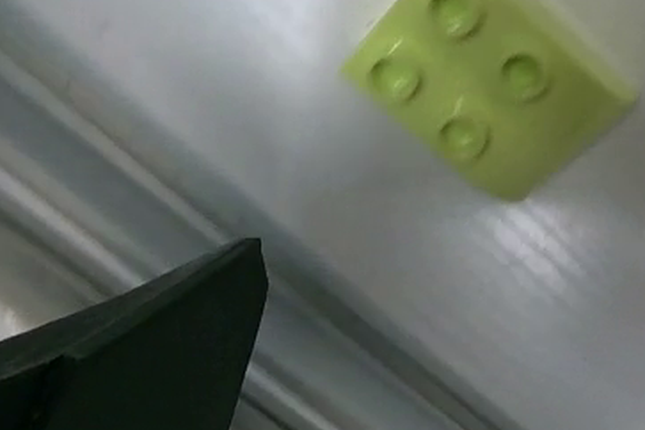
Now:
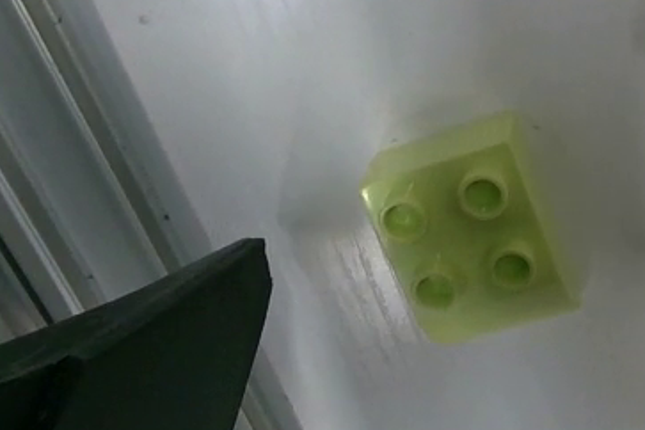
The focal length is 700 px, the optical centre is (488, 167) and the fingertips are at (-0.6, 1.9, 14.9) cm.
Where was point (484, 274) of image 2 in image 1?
[502, 97]
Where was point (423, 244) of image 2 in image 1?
[425, 93]
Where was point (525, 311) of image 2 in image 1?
[577, 135]
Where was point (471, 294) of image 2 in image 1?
[503, 125]
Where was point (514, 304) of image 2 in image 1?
[554, 123]
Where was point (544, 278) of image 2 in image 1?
[563, 72]
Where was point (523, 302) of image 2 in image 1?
[564, 119]
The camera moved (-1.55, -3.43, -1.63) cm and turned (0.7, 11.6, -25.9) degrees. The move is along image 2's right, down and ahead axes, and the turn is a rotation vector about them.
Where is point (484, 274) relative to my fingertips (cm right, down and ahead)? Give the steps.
In image 1: (502, 97)
Lens distortion: small
Without the rotation = (502, 97) rotated by (-0.7, -11.6, 25.9) degrees = (392, 86)
Shift in y = 86 - 274 = -188 px
Pixels from centre = 86 - 167 = -81 px
Depth = (focal length * move down - pixels from centre * move ahead) / shift = (700 * (-3.43) - (-81) * (-1.63)) / (-188) = (-2401 - 132.03) / (-188) = -2533.03 / (-188) = 13.5 cm
Right of the camera = (x - centre x) * depth / focal length = (484 - 488) * 13.5 / 700 = -0.1 cm
Down from the camera = (y - centre y) * depth / focal length = (274 - 167) * 13.5 / 700 = 2.1 cm
From the fingertips = (right, down, depth) - fingertips = (-0.1, 2.1, 13.5) - (-0.6, 1.9, 14.9) = (0.5, 0.2, -1.4) cm
Is that point where the fingertips would close? yes
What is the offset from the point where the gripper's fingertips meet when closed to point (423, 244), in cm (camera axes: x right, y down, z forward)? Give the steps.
In image 1: (425, 93)
Lens distortion: small
Without the rotation = (425, 93) rotated by (-0.7, -11.6, 25.9) degrees = (321, 46)
Shift in y = 46 - 244 = -198 px
Pixels from centre = 46 - 167 = -121 px
Depth = (focal length * move down - pixels from centre * move ahead) / shift = (700 * (-3.43) - (-121) * (-1.63)) / (-198) = (-2401 - 197.23) / (-198) = -2598.23 / (-198) = 13.1 cm
Right of the camera = (x - centre x) * depth / focal length = (423 - 488) * 13.1 / 700 = -1.2 cm
Down from the camera = (y - centre y) * depth / focal length = (244 - 167) * 13.1 / 700 = 1.4 cm
From the fingertips = (right, down, depth) - fingertips = (-1.2, 1.4, 13.1) - (-0.6, 1.9, 14.9) = (-0.6, -0.5, -1.8) cm
Is that point where the fingertips would close? maybe
